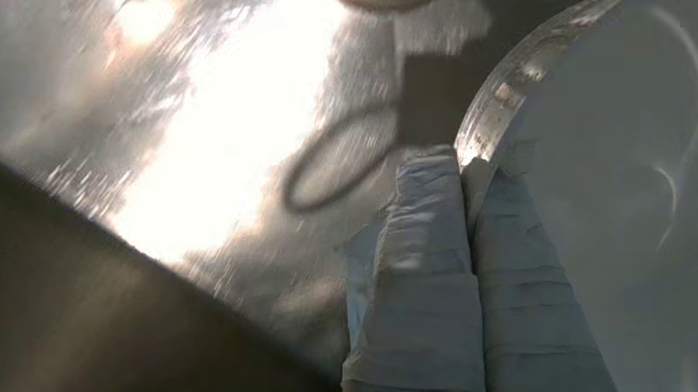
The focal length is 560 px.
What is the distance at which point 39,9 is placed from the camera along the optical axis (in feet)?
1.146

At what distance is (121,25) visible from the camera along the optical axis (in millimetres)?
349

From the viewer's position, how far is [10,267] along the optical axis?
36.3 centimetres

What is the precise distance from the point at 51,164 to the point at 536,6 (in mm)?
319

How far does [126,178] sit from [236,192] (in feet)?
0.223

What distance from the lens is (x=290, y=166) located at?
0.362m

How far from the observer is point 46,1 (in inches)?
13.69

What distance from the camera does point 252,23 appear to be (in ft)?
1.134

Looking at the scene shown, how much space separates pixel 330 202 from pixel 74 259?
0.163 metres

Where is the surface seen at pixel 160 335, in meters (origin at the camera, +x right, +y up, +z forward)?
(-0.118, -0.089, 0.365)

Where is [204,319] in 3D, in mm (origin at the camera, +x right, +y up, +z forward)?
(-92, -80, 369)

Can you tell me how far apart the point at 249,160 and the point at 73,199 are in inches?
4.38

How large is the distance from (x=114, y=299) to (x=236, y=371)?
0.292 feet

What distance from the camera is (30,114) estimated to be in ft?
1.197

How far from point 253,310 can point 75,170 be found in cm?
14.4

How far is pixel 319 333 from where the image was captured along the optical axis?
1.261 ft

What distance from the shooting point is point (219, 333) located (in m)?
0.369

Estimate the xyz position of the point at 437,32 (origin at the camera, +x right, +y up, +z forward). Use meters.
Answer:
(0.056, 0.102, 0.342)
